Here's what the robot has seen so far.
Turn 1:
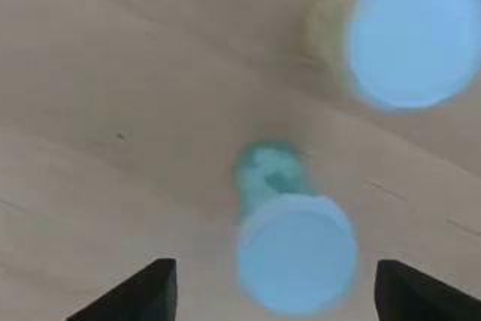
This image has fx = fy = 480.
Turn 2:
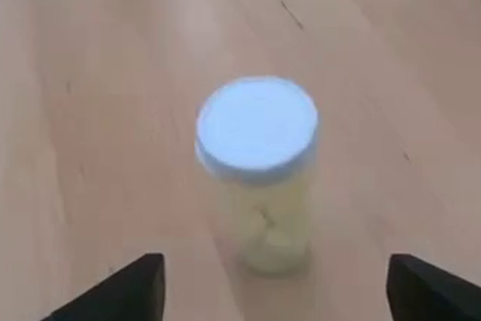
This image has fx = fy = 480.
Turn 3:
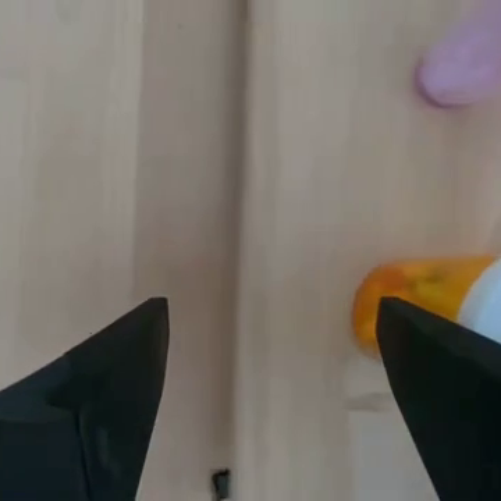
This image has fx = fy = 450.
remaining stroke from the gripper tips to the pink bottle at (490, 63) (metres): 0.044
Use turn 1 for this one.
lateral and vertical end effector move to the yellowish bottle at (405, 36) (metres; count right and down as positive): (0.018, -0.051)
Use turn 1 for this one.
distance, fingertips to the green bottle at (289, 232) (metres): 0.015
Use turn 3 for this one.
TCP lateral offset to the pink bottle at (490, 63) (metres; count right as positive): 0.066
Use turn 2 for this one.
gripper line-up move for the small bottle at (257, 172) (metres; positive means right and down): (-0.007, -0.023)
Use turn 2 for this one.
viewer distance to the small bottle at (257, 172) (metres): 0.104
